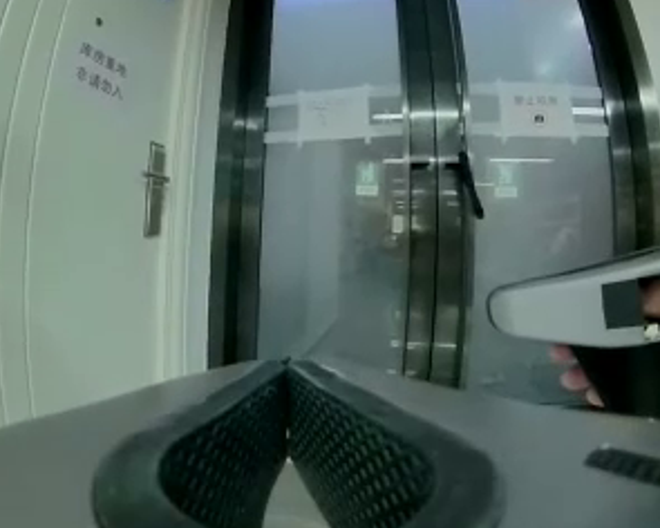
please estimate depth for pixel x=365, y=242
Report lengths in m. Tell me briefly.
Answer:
1.39 m.
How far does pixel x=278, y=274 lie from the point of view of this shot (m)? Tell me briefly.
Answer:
1.49 m from the camera.
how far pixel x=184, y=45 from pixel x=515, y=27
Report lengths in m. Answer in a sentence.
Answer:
They're about 1.40 m apart.
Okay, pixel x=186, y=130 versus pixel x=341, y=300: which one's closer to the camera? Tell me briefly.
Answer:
Pixel x=186, y=130.
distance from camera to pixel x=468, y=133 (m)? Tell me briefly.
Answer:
Depth: 1.24 m.
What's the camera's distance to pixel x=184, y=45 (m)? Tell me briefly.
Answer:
1.04 m or so.
